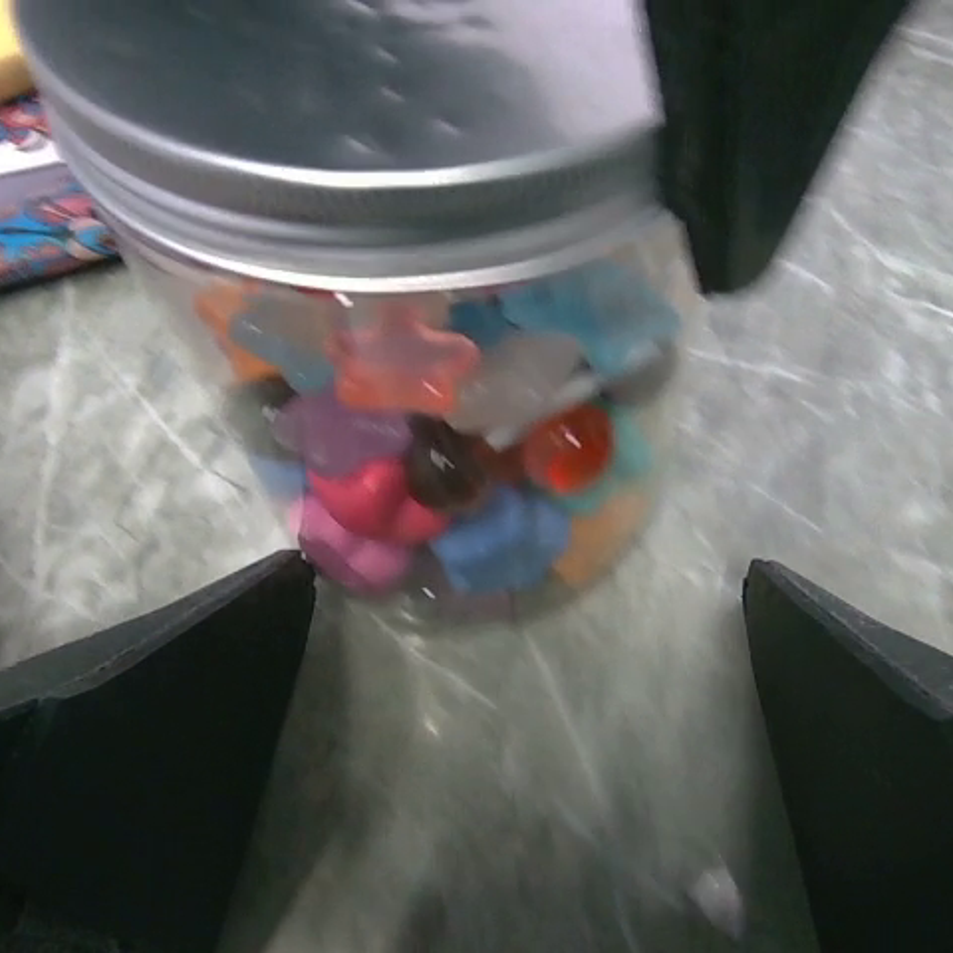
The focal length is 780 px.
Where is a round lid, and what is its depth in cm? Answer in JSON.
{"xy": [324, 143], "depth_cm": 6.9}
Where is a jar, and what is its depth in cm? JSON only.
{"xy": [398, 229], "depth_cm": 7.1}
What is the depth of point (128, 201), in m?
0.078
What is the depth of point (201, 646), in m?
0.104
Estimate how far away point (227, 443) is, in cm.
17.2
